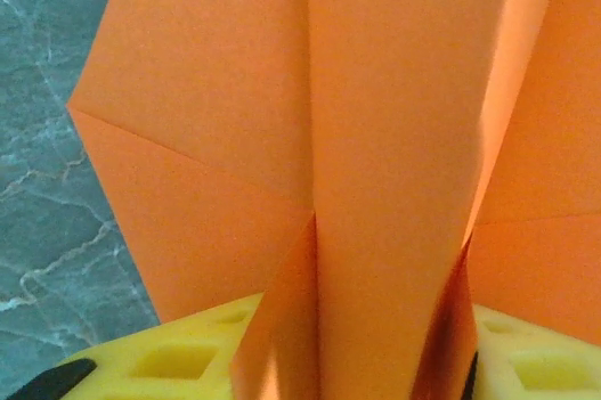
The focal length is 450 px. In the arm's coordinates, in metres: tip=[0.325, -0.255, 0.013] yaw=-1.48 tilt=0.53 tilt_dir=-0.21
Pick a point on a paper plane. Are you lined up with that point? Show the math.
Paper plane: pixel (388, 115)
Spot straight below the gripper: (365, 328)
Offset right in the image ≈ 0.003 m
Offset up in the image ≈ 0.043 m
Image right, in the arm's axes = (cos(yaw), sin(yaw)) = (cos(-1.48), sin(-1.48)) = (0.091, -0.996)
Image up, in the arm's axes = (-sin(yaw), cos(yaw)) = (0.996, 0.091)
Move = offset right × image right + offset up × image up = 0.003 × (0.091, -0.996) + 0.043 × (0.996, 0.091) = (0.043, 0.001) m
Target = tip + move = (0.325, -0.255) + (0.043, 0.001) = (0.368, -0.254) m
Distance to move = √(0.043² + 0.001²) = 0.043 m
Lined up (within 0.02 m)? 0.043 ≥ 0.02, so no
